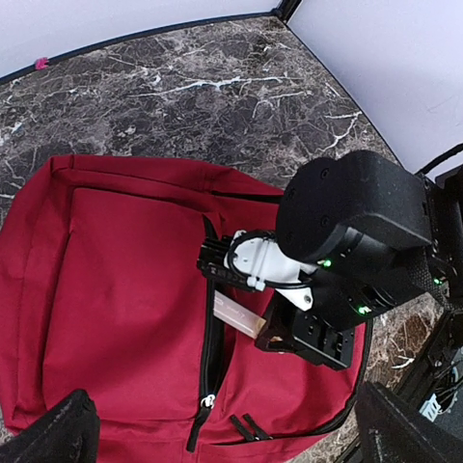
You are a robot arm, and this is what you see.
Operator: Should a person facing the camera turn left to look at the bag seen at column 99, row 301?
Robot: no
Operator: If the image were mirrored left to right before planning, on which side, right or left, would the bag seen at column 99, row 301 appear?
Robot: right
